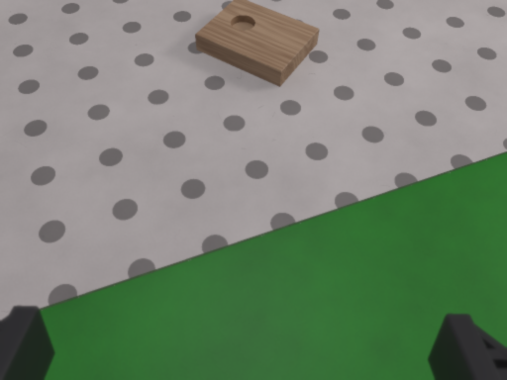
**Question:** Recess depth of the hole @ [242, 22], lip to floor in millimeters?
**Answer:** 6

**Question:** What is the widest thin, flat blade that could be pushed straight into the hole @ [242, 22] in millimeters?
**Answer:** 19

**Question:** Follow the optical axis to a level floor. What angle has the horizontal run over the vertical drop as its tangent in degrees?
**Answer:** 34

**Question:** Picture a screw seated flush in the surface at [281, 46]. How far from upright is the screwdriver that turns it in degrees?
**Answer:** 0

